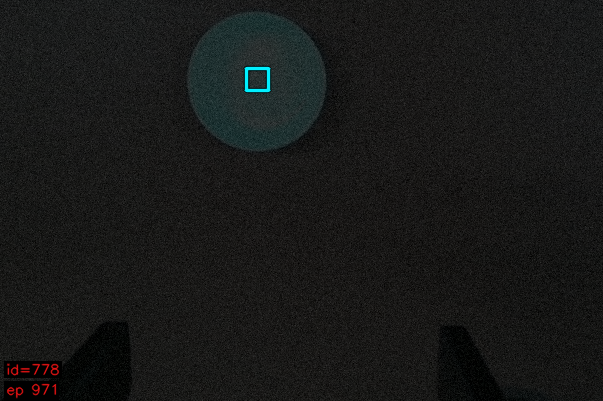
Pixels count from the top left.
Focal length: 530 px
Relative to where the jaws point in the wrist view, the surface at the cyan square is 8 cm up.
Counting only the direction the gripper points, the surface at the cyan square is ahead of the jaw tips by 34 cm.
